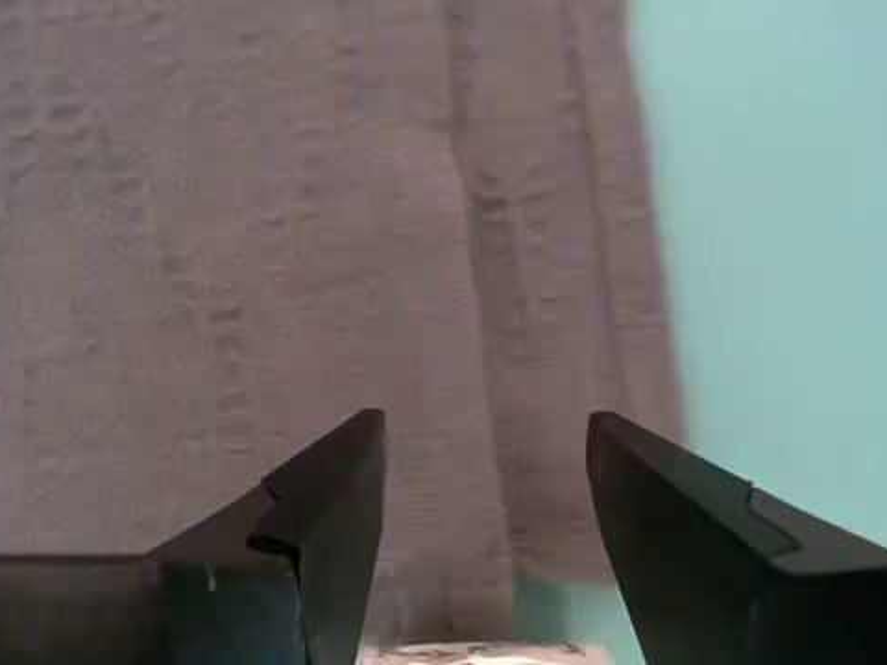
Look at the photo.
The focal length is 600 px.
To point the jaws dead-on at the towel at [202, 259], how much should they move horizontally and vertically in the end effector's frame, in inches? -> left by 2.4 inches, then up by 0.9 inches
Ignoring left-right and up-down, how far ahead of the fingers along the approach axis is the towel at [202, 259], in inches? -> around 1.5 inches
